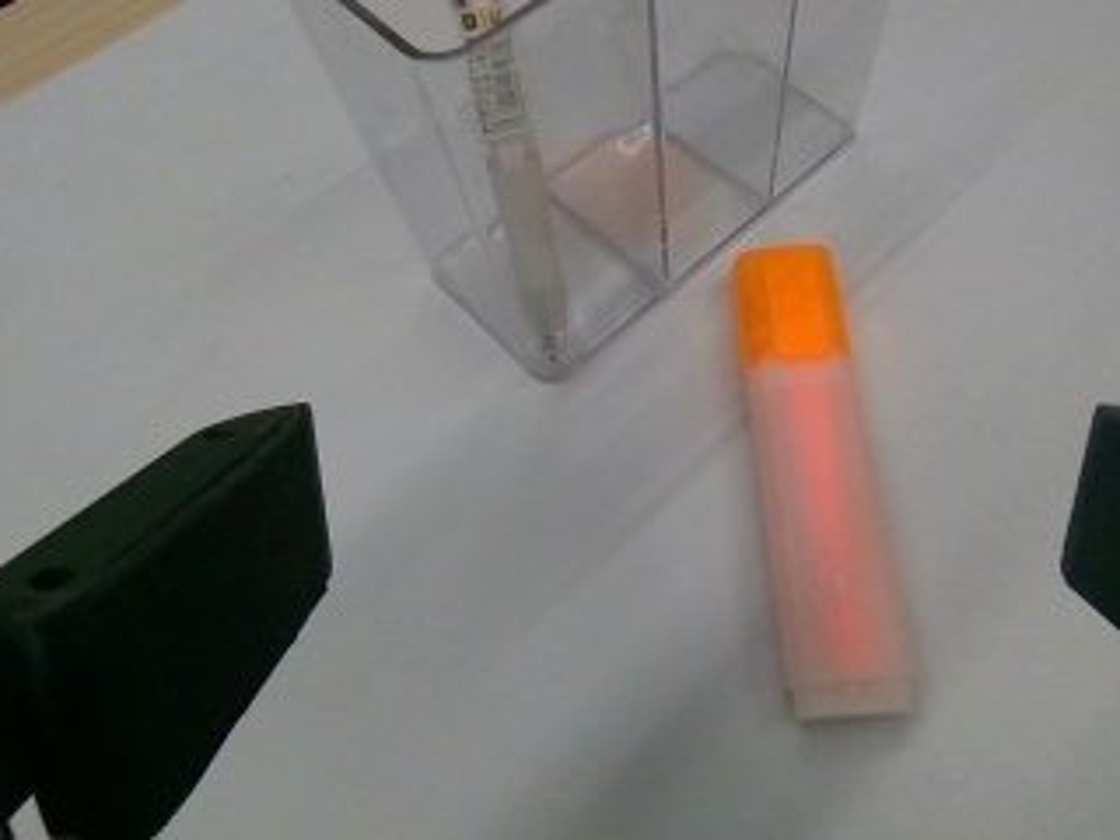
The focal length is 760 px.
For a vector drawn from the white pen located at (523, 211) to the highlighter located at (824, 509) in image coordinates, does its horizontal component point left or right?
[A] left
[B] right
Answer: [B]
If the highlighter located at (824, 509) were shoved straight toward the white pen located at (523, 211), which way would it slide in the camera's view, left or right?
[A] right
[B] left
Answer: [B]
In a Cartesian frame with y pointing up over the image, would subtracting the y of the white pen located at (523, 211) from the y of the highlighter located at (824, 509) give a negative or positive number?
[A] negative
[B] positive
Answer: [A]
